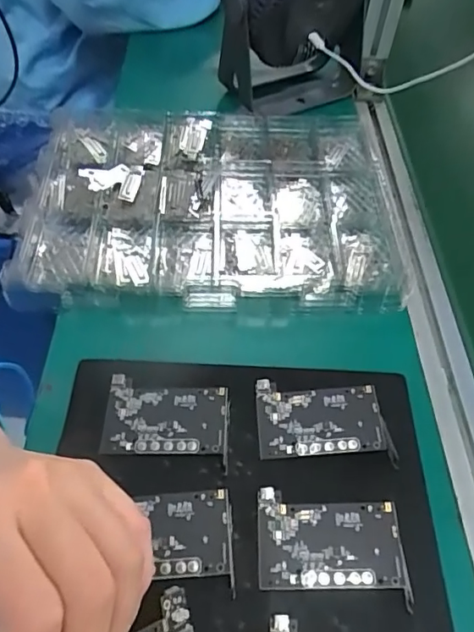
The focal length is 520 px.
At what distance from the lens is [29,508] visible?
18.5 centimetres

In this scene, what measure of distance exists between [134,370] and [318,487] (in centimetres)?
16.4

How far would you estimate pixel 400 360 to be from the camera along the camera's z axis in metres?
0.411

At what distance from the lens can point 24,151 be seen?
33.94 inches

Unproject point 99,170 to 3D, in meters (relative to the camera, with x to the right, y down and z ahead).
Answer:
(-0.132, -0.139, 0.503)

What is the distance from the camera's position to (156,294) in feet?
1.431

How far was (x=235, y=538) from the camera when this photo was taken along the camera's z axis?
0.324 metres

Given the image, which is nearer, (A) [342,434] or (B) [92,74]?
(A) [342,434]

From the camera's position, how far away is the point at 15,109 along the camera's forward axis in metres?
0.857

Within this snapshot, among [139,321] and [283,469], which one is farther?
[139,321]

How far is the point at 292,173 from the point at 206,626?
40.3 centimetres

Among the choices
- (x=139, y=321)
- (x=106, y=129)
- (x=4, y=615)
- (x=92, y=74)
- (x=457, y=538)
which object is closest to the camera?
(x=4, y=615)

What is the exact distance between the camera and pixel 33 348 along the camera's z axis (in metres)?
0.451

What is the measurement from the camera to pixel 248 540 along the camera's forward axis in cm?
32.2

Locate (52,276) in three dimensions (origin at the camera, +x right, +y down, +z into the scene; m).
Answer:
(-0.158, -0.034, 0.449)

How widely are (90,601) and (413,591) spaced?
0.205m

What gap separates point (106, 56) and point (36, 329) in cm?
53.2

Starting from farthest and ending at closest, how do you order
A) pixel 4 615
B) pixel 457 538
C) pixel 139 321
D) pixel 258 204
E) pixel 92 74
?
1. pixel 92 74
2. pixel 258 204
3. pixel 139 321
4. pixel 457 538
5. pixel 4 615

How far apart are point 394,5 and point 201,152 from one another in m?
0.255

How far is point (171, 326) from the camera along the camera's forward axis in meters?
0.434

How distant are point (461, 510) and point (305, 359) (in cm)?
15.1

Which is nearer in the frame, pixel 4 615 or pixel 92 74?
pixel 4 615

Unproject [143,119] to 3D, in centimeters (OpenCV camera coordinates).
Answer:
(-10.1, -21.2, 57.1)
